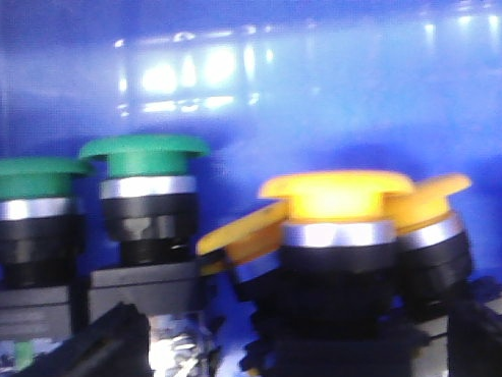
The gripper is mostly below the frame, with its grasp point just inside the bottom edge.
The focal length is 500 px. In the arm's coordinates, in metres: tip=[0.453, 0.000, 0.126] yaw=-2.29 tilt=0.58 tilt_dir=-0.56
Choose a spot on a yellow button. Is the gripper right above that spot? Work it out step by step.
Yellow button: pixel (334, 199)
Going straight down, the gripper lands at: (291, 366)
Offset right in the picture ≈ 0.009 m
Offset up in the picture ≈ 0.038 m
Picture right, in the arm's axes = (cos(yaw), sin(yaw)) = (cos(-2.29), sin(-2.29)) = (-0.659, -0.752)
Picture up, in the arm's axes = (-sin(yaw), cos(yaw)) = (0.752, -0.659)
Move = offset right · picture right + offset up · picture up = 0.009 · (-0.659, -0.752) + 0.038 · (0.752, -0.659) = (0.023, -0.032) m
Target = tip + move = (0.453, 0.000) + (0.023, -0.032) = (0.476, -0.032) m
Length of the move = √(0.023² + (-0.032)²) = 0.039 m
Lined up (within 0.02 m)? 0.039 ≥ 0.02, so no
